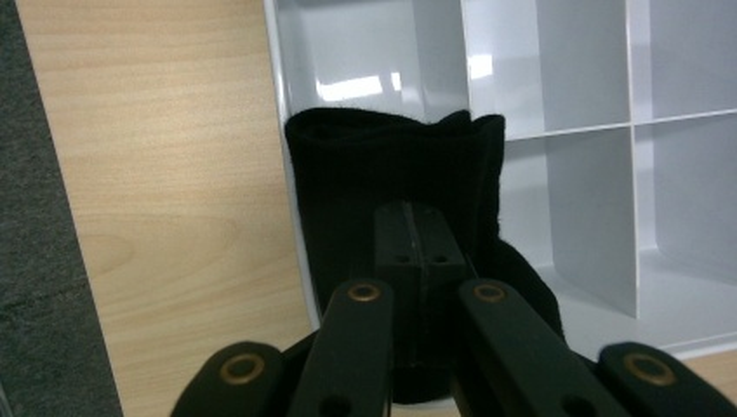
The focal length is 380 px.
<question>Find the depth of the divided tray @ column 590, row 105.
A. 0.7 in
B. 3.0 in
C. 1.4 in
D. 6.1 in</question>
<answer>D. 6.1 in</answer>
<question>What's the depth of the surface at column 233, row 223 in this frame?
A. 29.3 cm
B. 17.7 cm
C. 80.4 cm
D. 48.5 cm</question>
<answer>B. 17.7 cm</answer>
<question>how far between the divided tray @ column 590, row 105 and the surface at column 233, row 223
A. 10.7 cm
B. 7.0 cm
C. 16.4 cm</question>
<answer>C. 16.4 cm</answer>
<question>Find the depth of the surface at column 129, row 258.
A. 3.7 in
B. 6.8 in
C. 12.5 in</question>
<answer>B. 6.8 in</answer>
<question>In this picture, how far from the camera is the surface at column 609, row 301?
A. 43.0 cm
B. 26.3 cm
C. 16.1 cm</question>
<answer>C. 16.1 cm</answer>
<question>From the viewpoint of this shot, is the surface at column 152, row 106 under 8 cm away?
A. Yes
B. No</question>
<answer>B. No</answer>
